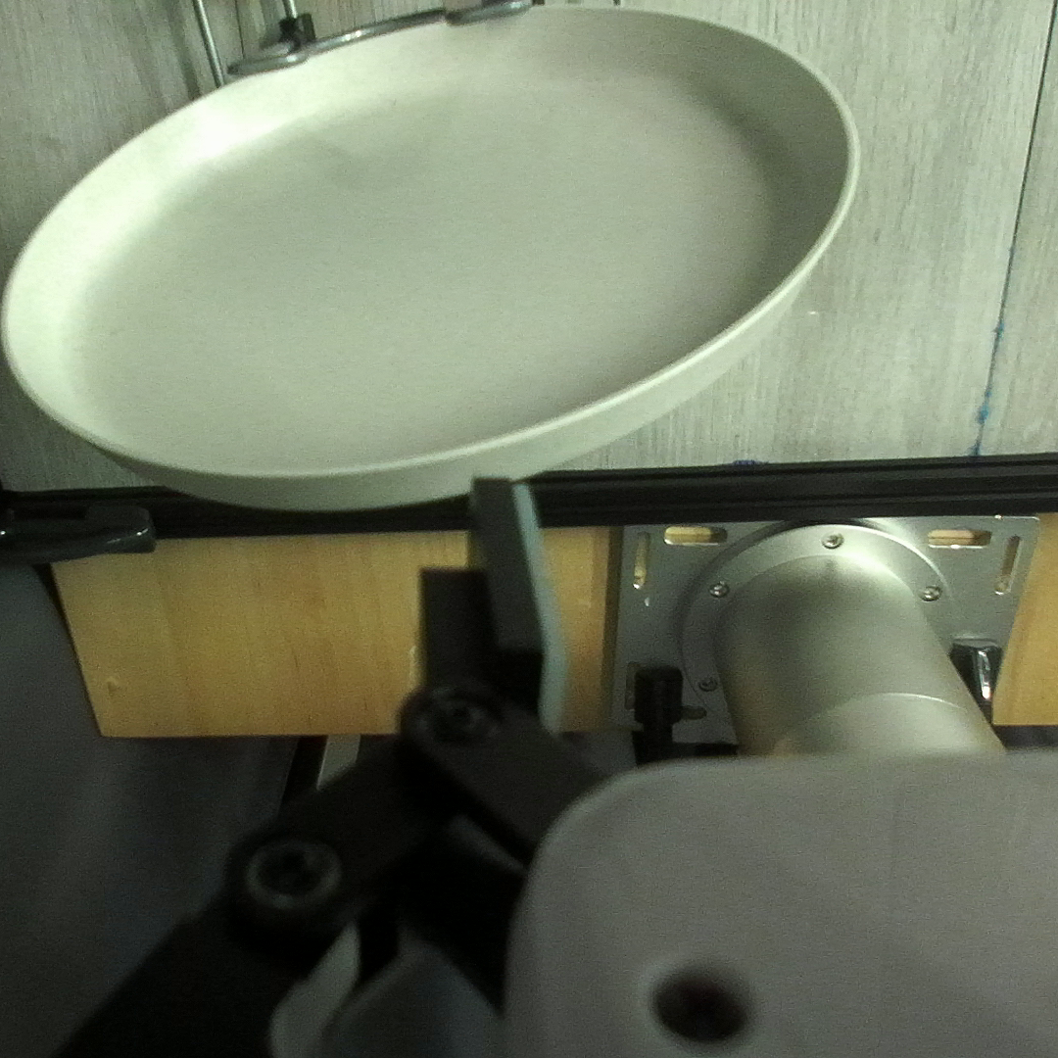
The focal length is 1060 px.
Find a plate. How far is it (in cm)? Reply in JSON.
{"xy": [445, 255], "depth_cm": 33.8}
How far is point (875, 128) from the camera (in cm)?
41.5
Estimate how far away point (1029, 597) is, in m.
0.504
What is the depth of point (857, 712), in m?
0.384
